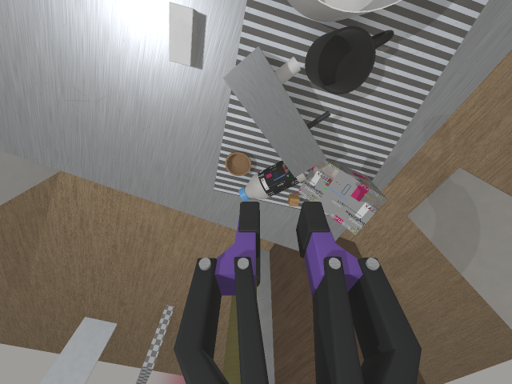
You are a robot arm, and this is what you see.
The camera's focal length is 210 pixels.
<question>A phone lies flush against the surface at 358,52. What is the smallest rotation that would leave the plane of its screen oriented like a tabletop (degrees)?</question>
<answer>90 degrees</answer>
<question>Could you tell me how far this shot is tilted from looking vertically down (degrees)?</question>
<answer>33 degrees</answer>
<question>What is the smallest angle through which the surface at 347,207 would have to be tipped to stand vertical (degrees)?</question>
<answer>52 degrees</answer>
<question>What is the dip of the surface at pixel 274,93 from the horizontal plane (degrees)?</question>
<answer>0 degrees</answer>
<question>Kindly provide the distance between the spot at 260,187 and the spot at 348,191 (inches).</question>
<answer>6.8 inches</answer>
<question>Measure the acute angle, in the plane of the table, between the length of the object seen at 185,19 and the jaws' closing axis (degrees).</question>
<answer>77 degrees</answer>
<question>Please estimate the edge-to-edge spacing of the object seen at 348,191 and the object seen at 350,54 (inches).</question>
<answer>5.0 inches</answer>
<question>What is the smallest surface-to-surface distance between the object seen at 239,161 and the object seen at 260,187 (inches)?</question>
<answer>0.5 inches</answer>
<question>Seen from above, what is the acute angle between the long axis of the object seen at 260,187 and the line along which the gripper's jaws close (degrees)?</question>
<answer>31 degrees</answer>
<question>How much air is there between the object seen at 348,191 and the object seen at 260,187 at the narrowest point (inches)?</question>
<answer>0.8 inches</answer>
